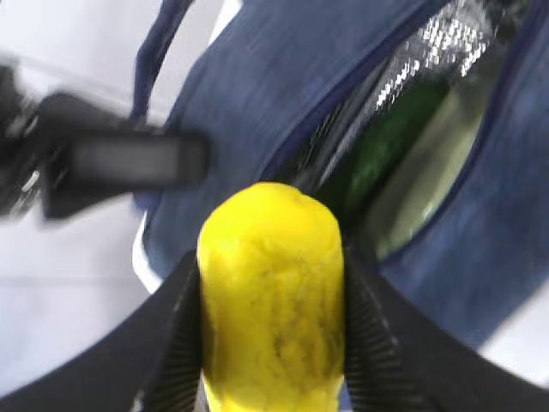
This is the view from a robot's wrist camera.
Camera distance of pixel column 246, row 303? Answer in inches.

4.0 in.

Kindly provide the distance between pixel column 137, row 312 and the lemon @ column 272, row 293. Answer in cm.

3.2 cm.

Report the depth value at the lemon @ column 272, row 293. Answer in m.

0.103 m.

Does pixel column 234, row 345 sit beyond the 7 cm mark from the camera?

Yes.

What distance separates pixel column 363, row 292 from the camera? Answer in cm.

9.3 cm.

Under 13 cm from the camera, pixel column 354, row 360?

Yes.

